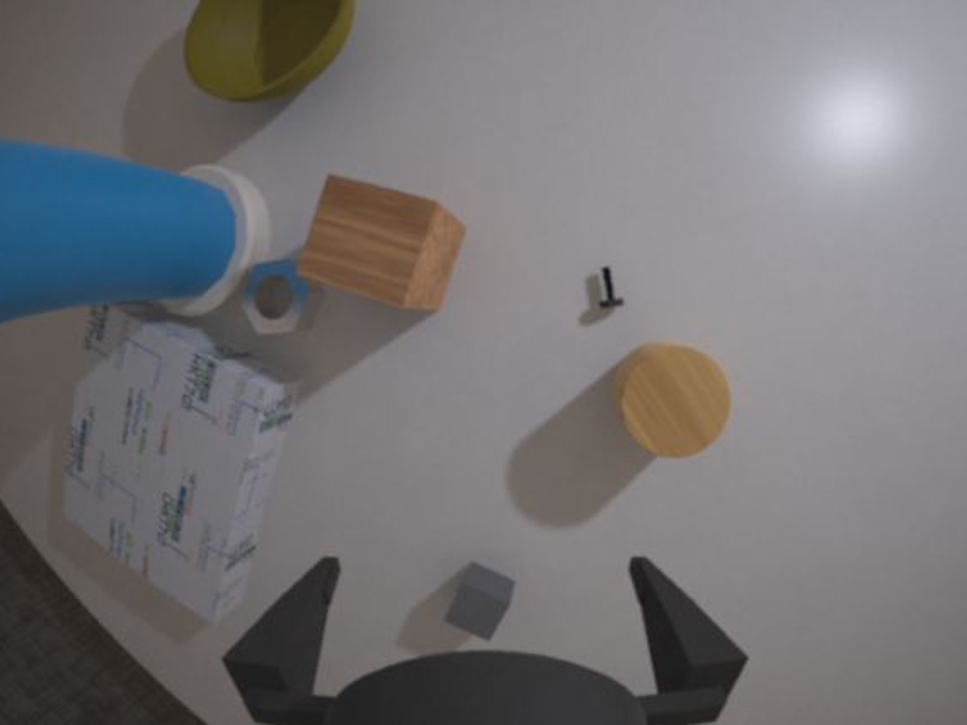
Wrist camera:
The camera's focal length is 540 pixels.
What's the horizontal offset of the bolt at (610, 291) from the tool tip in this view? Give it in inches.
Right: 2.4 in.
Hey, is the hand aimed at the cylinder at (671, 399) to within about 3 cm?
No.
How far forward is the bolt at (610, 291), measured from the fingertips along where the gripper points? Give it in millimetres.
128 mm.
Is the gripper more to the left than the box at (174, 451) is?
No.
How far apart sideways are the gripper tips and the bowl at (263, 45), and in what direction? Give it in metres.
Left: 0.135 m.
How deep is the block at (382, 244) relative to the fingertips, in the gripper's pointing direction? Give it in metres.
0.093 m.
